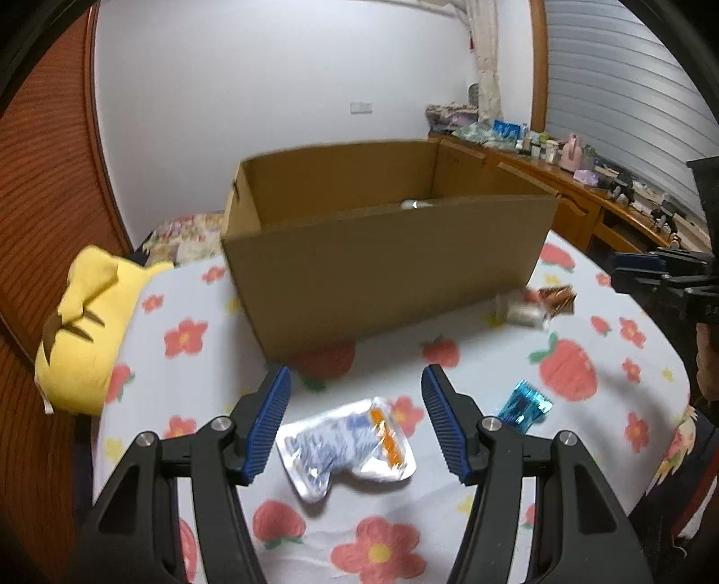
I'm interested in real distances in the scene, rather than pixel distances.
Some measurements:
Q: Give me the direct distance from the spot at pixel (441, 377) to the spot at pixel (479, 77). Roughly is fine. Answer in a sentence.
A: The 3D distance between the spot at pixel (441, 377) and the spot at pixel (479, 77) comes to 2348 mm.
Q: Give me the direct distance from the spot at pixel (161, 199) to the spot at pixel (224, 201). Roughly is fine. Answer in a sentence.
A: The 3D distance between the spot at pixel (161, 199) and the spot at pixel (224, 201) comes to 512 mm.
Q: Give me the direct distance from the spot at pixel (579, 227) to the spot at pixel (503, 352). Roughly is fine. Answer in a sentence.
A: The 3D distance between the spot at pixel (579, 227) and the spot at pixel (503, 352) comes to 1271 mm.
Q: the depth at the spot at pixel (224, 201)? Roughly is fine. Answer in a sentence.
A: Measured from the camera, the spot at pixel (224, 201) is 1786 mm away.
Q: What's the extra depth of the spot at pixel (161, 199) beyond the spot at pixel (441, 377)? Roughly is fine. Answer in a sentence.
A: How much farther the spot at pixel (161, 199) is than the spot at pixel (441, 377) from the camera: 1464 mm.
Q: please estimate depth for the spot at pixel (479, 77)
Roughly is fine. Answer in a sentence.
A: In this image, the depth of the spot at pixel (479, 77) is roughly 1442 mm.
